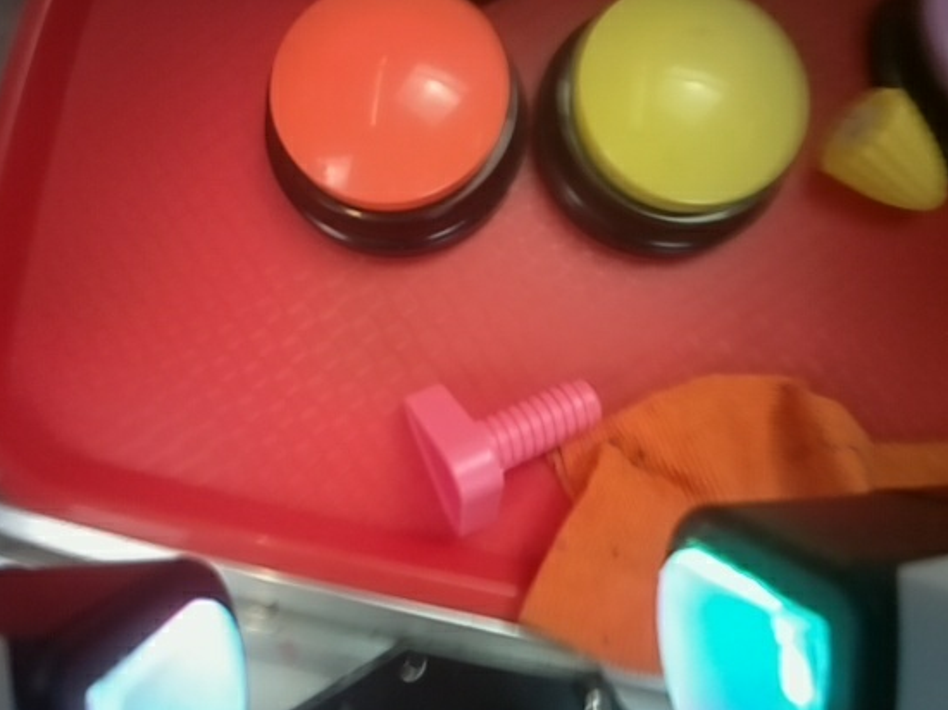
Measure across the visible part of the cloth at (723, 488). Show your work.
Real span ~ 12.4 cm
Opposite edges: (520, 613), (847, 413)
Apparent span = sqrt((847 - 520)**2 + (613 - 413)**2) = 383 px
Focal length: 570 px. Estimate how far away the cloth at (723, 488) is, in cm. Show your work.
Distance from the camera = focal length * real span / apparent span = 570 * 12.4 / 383 = 18.5 cm
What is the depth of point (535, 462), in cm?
19.7
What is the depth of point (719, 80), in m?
0.159
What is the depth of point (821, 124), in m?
0.200
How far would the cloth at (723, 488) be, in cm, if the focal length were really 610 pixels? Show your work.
Distance from the camera = focal length * real span / apparent span = 610 * 12.4 / 383 = 19.7 cm
